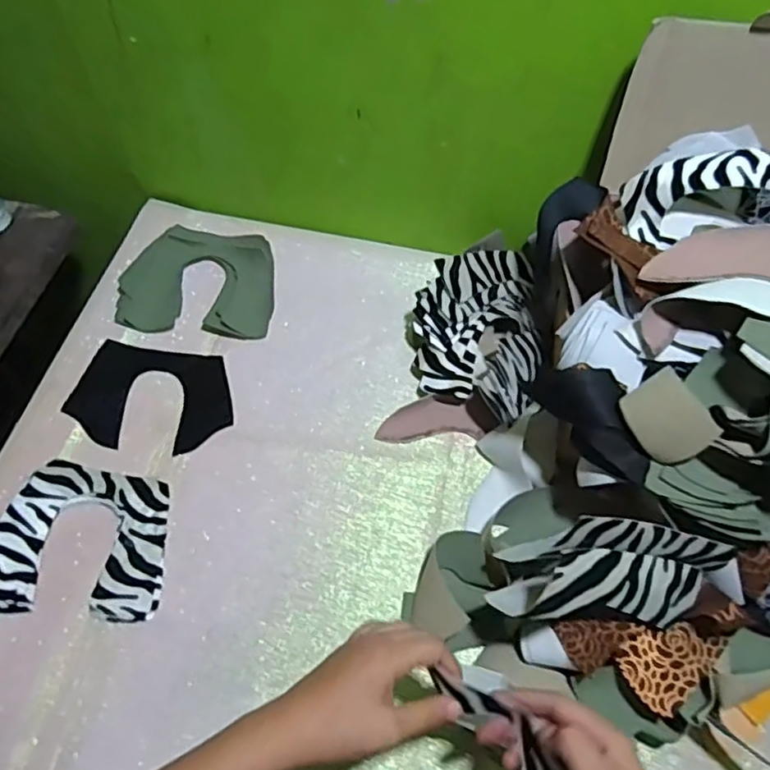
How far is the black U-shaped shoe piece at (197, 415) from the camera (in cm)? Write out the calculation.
Edges: (67, 397), (233, 422)
Actual size ≈ 17.2 cm
Size in the image = √((233 − 67)² + (422 − 397)²) = 168 px
Focal length ≈ 640 px
Distance from the camera = focal length × actual size / size in the image = 640 × 17.2 / 168 = 65.5 cm
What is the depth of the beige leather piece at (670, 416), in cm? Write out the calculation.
Edges: (643, 382), (695, 456)
Actual size ≈ 6.5 cm
Size in the image = √((695 − 643)² + (456 − 382)²) = 90 px
Distance from the camera = focal length × actual size / size in the image = 640 × 6.5 / 90 = 46.2 cm
